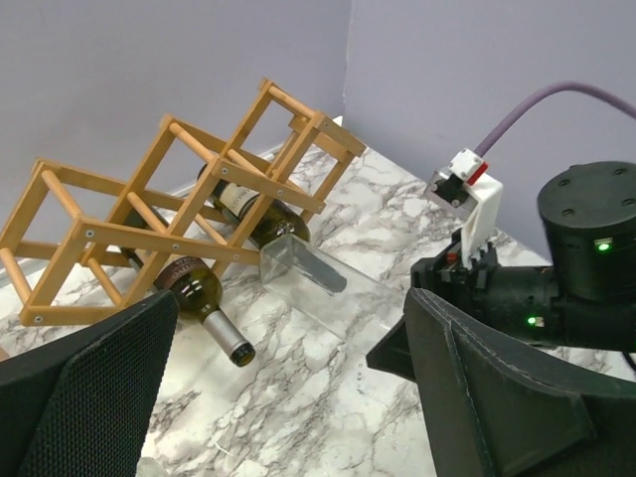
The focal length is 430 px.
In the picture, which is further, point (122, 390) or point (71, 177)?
point (71, 177)

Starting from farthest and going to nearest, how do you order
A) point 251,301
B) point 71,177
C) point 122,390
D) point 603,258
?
point 251,301
point 71,177
point 603,258
point 122,390

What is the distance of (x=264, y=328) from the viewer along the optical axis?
60.0 cm

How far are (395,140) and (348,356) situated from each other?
51.2 cm

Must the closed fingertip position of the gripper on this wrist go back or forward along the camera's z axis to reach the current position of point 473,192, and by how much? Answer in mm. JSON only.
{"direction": "forward", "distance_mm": 155}

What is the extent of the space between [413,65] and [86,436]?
82.2cm

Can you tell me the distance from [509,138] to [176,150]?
1.847 ft

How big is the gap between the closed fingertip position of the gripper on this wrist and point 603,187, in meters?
0.194

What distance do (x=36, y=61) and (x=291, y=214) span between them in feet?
1.221

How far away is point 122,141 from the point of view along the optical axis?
0.664 metres

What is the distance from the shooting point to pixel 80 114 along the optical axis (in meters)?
0.598

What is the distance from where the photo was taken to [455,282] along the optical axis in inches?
11.88

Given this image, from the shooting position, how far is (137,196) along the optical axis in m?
0.537

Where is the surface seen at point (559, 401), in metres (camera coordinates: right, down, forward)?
(0.035, 0.023, 0.061)

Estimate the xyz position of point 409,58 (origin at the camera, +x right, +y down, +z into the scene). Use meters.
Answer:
(0.168, -0.330, 0.791)

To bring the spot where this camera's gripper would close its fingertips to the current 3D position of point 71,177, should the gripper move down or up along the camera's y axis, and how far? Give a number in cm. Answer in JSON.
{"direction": "up", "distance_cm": 9.1}

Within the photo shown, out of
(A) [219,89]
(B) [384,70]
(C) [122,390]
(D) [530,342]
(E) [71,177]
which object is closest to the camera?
(C) [122,390]

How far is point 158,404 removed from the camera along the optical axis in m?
0.517

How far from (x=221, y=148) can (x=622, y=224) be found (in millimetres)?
505

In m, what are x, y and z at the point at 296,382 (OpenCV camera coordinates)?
(-0.028, 0.184, 0.548)

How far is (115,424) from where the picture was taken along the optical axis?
0.327 ft

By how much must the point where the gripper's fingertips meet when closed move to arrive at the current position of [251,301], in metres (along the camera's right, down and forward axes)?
(-0.087, 0.072, 0.481)

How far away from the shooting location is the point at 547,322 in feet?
0.938

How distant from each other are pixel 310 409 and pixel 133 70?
0.527 meters

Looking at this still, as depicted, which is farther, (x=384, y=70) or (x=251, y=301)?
(x=384, y=70)

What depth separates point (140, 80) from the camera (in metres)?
0.629

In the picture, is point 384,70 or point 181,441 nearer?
point 181,441
